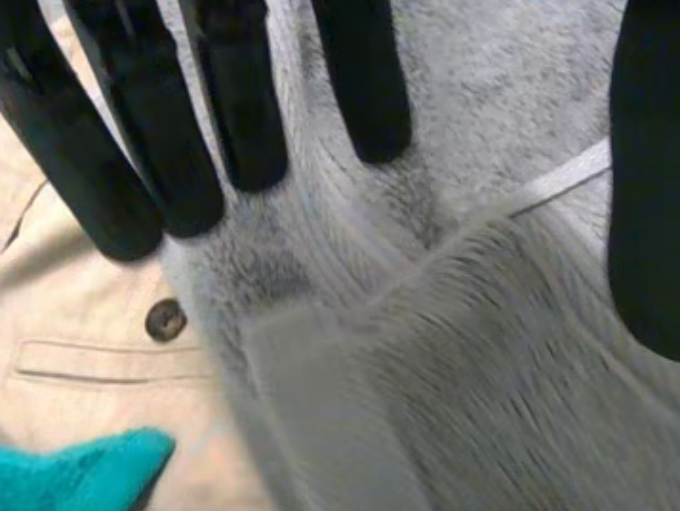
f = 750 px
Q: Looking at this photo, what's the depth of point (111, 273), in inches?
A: It's roughly 10.9 inches from the lens.
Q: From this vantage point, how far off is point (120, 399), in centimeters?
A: Roughly 24.6 centimeters.
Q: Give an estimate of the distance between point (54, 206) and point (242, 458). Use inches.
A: Best guess: 6.2 inches.
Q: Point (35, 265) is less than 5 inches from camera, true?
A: no
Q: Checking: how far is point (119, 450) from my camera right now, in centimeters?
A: About 21.4 centimeters.
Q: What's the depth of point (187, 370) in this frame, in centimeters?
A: Around 23.9 centimeters.
